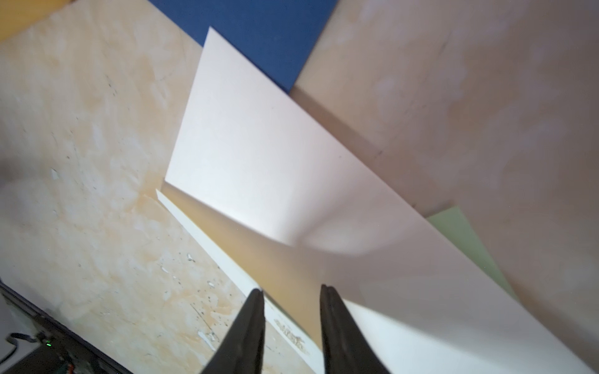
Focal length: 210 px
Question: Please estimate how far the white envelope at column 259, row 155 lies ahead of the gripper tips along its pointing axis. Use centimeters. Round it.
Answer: 3 cm

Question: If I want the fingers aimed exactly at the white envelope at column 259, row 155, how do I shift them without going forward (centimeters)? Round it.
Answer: 2 cm left and 5 cm up

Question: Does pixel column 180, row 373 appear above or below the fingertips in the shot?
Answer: Below

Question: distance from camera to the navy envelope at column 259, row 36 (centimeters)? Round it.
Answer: 9 cm

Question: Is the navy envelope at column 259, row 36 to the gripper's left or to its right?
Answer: Left

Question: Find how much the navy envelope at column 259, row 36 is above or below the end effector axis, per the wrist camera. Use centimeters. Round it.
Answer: 10 cm up

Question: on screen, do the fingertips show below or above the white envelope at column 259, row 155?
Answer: Below

